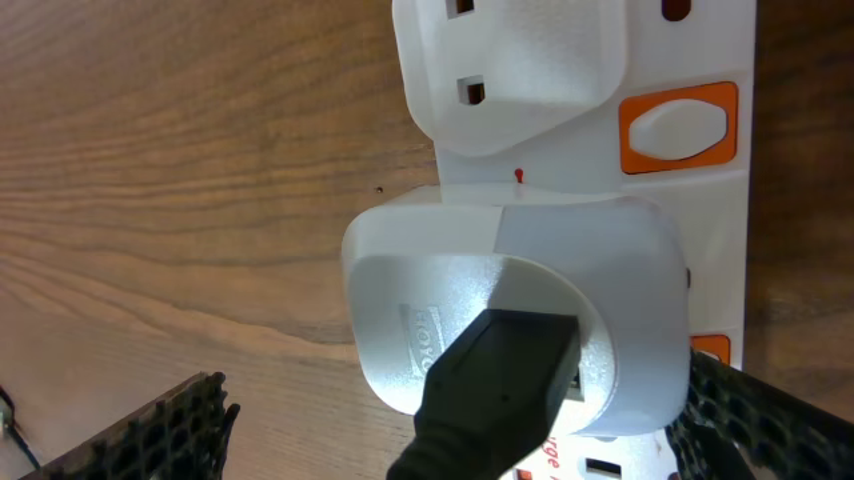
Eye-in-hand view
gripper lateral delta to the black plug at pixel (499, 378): 0.4in to the right.
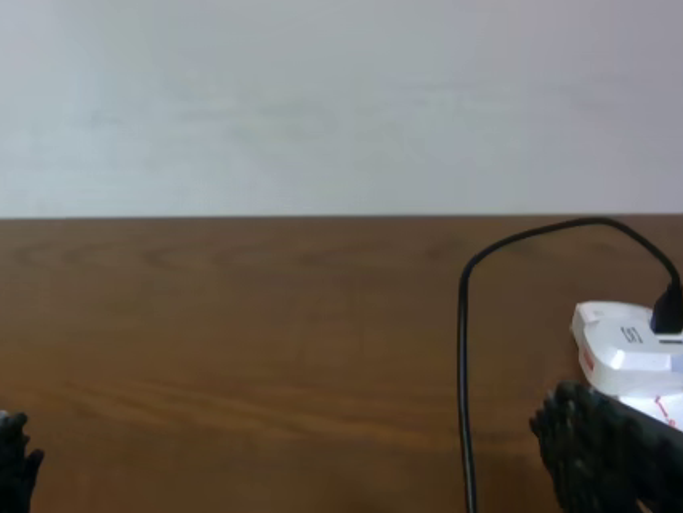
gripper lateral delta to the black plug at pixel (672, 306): 10.3in to the right.
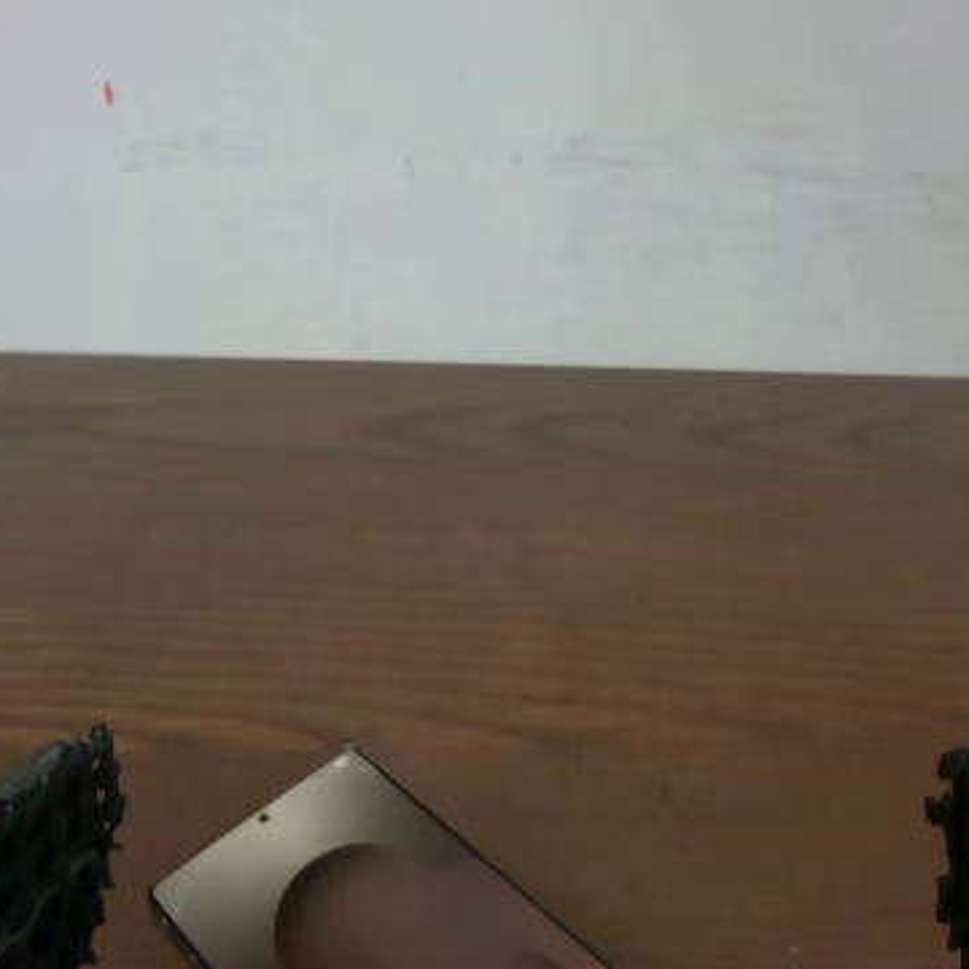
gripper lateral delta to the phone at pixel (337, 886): 2.4in to the left.
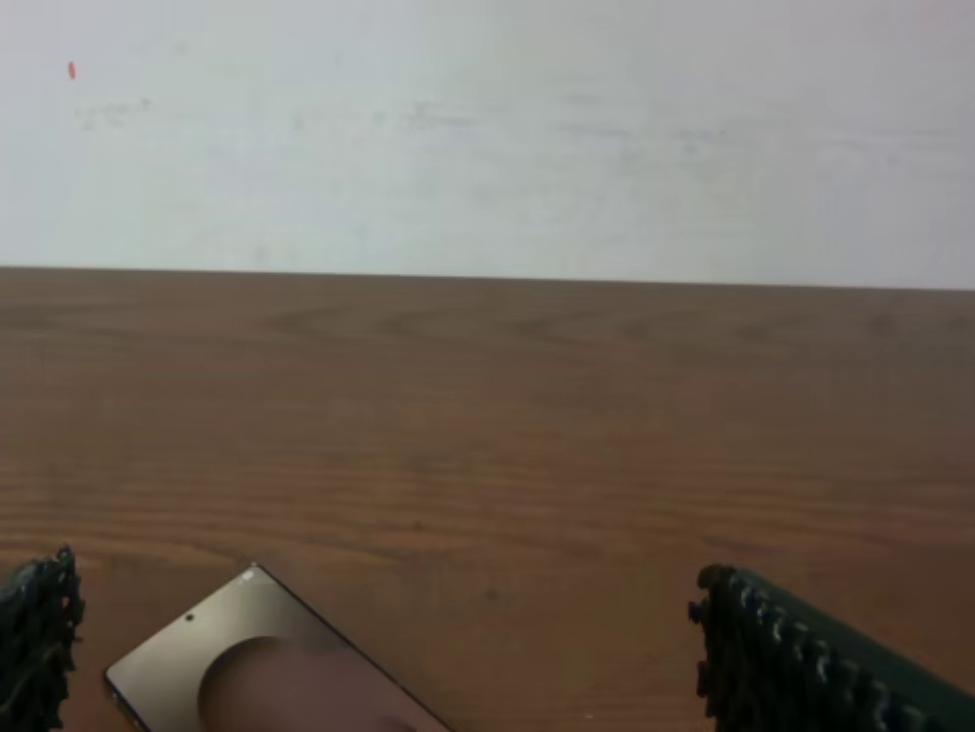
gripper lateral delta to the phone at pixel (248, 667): 2.4in to the left.
